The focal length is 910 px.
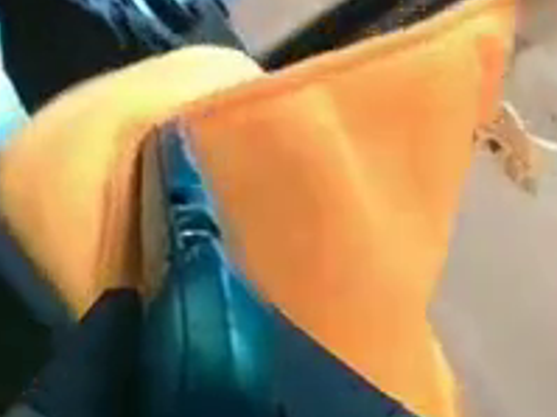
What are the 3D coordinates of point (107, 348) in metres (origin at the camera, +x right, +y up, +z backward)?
(-0.017, -0.013, -0.086)

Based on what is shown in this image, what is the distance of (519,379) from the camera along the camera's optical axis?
445 millimetres

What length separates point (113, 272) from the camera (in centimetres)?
13.0

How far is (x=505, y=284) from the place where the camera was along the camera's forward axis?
0.478 meters

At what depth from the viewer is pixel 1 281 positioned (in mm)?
144

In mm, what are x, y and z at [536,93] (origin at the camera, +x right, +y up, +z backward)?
(142, 66, -546)

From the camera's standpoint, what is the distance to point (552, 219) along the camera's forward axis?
489mm

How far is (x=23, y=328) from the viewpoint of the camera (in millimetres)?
146

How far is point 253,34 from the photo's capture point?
69.3cm

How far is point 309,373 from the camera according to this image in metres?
0.084
